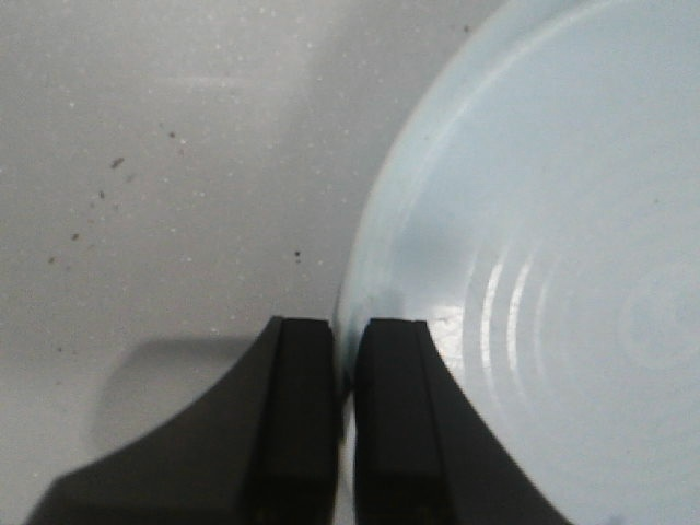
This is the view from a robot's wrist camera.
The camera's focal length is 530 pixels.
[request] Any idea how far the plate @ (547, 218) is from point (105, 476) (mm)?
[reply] Roughly 105 millimetres
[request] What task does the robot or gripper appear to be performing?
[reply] The gripper appears to be grasping a pale, round dish by its rim, or releasing it.
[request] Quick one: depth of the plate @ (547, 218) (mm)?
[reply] Roughly 129 millimetres
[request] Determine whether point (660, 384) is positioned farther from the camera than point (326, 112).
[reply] Yes
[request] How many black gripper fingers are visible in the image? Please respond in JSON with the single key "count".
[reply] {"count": 2}
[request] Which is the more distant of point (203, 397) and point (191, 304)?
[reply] Point (191, 304)
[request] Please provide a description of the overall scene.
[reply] A pale, round, dish-like object with faint concentric rings occupies the right side of the view, extending beyond the frame. Two black gripper fingers at the bottom are positioned on either side of its rim. The surface on the left is grey and speckled, with several small dark specks scattered across it.
